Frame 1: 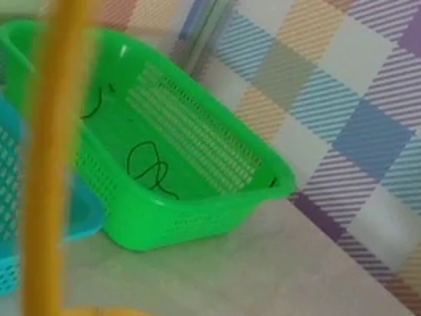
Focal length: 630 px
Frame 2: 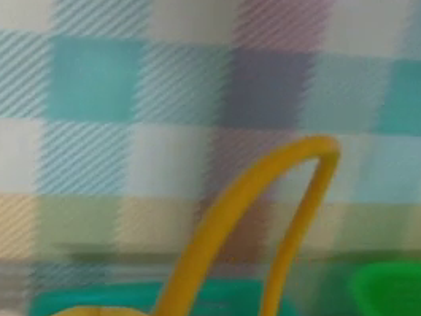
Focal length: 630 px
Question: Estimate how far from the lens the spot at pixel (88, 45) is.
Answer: 56.4 centimeters

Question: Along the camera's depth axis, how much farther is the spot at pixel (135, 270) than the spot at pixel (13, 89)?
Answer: 15.2 centimeters

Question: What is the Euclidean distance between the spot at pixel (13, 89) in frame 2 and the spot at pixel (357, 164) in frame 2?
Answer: 38.6 centimeters

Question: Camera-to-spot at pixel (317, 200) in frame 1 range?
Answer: 99.9 centimeters

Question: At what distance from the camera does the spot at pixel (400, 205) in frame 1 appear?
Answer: 91.8 centimeters

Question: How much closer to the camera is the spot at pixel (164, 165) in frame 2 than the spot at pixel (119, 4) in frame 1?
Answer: 27.0 centimeters

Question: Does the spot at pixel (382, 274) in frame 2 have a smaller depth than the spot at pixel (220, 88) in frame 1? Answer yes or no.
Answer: yes

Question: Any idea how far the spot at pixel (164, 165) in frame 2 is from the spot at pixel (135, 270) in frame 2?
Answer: 13.9 centimeters

